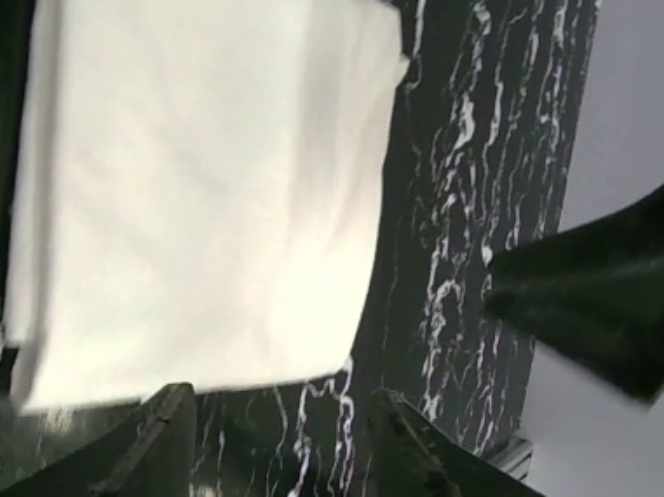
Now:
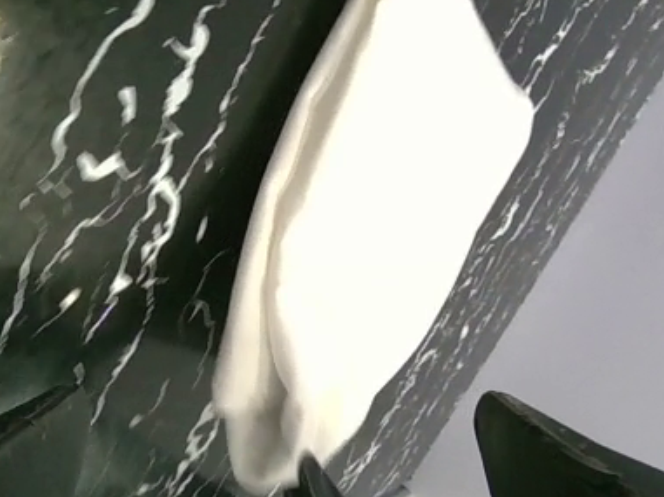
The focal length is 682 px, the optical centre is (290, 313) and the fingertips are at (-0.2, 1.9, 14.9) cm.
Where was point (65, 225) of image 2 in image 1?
out of view
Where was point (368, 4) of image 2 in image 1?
out of view
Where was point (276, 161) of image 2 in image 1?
[26, 120]
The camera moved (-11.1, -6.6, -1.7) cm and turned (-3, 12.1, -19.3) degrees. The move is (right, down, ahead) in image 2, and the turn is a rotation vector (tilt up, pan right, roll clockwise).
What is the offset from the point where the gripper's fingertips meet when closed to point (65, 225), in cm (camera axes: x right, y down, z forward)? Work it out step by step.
Match in image 1: out of view, so can't triangulate
Depth ≈ 20.9 cm
Right of the camera = (x - centre x) · depth / focal length = (65 - 290) · 20.9 / 682 = -6.9 cm
Down from the camera = (y - centre y) · depth / focal length = (225 - 313) · 20.9 / 682 = -2.7 cm
From the fingertips = (right, down, depth) - fingertips = (-6.9, -2.7, 20.9) - (-0.2, 1.9, 14.9) = (-6.7, -4.6, 6.0) cm
Would the fingertips close on that exact spot? no
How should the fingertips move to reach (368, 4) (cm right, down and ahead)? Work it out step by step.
Match in image 1: out of view, so can't triangulate
Depth ≈ 24.0 cm
Right of the camera = (x - centre x) · depth / focal length = (368 - 290) · 24.0 / 682 = 2.7 cm
Down from the camera = (y - centre y) · depth / focal length = (4 - 313) · 24.0 / 682 = -10.9 cm
From the fingertips = (right, down, depth) - fingertips = (2.7, -10.9, 24.0) - (-0.2, 1.9, 14.9) = (2.9, -12.8, 9.1) cm
Would the fingertips close on that exact spot? no
